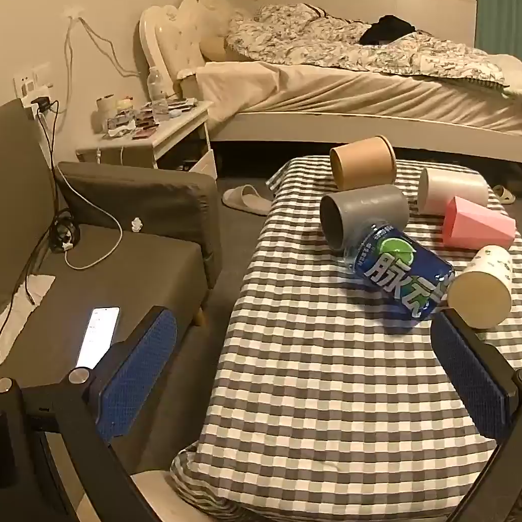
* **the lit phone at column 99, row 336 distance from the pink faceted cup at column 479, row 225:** 68cm
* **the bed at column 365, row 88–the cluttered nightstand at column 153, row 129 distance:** 87cm
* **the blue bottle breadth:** 6cm
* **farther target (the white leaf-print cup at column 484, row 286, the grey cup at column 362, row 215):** The grey cup
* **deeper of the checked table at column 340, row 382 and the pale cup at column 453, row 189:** The pale cup
